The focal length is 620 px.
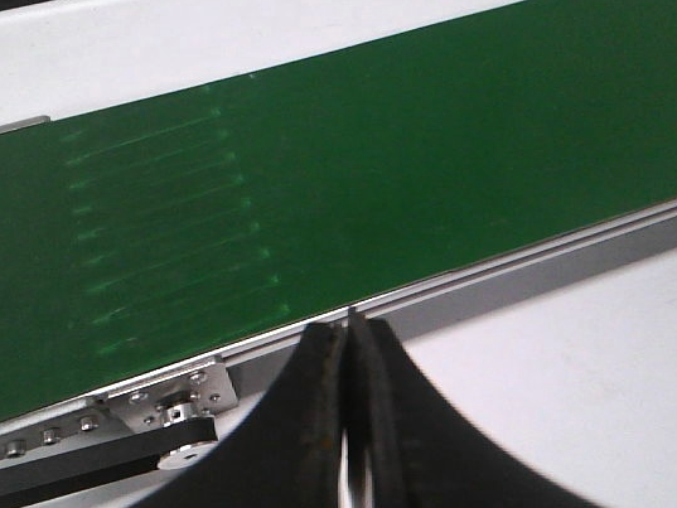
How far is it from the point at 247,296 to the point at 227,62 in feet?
0.75

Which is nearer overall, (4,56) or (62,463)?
(62,463)

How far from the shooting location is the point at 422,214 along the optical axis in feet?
0.97

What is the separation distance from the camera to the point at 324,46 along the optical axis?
447mm

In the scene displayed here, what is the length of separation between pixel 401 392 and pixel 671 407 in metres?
0.29

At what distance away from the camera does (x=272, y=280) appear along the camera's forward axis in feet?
0.92

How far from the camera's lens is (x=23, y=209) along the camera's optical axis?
0.976 ft

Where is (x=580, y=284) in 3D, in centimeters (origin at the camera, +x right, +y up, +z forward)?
(13.7, -1.7, 35.3)

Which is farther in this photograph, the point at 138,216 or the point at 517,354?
the point at 517,354

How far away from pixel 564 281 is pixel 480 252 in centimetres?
9.2

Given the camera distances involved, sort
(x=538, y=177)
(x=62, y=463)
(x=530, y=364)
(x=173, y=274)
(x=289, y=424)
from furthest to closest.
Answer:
(x=530, y=364) > (x=538, y=177) > (x=173, y=274) > (x=62, y=463) > (x=289, y=424)

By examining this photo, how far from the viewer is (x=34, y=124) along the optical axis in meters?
0.32

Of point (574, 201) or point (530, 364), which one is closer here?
point (574, 201)

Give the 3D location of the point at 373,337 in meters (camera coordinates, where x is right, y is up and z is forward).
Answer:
(0.006, -0.015, 0.114)

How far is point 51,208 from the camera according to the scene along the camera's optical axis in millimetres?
298

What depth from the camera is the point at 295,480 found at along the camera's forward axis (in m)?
0.07

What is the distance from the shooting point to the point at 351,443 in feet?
0.38

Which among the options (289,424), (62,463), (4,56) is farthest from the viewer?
(4,56)

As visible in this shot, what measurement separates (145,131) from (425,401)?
0.887 ft

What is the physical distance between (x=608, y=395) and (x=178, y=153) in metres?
0.25

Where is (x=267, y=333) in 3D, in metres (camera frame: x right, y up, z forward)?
(-0.030, -0.034, 0.268)

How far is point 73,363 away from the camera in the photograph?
10.29 inches

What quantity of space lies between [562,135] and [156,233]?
21.0 cm
